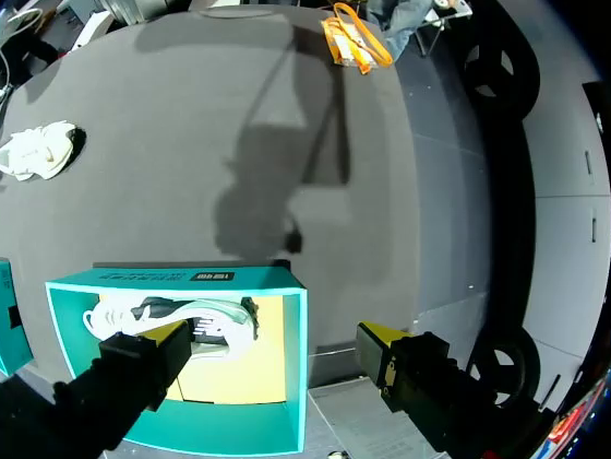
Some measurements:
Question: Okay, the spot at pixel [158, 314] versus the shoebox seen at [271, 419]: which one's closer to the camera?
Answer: The spot at pixel [158, 314]

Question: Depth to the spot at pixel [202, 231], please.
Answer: 13.6 inches

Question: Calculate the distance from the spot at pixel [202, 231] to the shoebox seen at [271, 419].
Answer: 14.3 inches

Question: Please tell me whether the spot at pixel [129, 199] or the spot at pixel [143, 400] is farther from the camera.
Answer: The spot at pixel [129, 199]

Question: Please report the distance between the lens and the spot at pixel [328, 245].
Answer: 15.5 inches

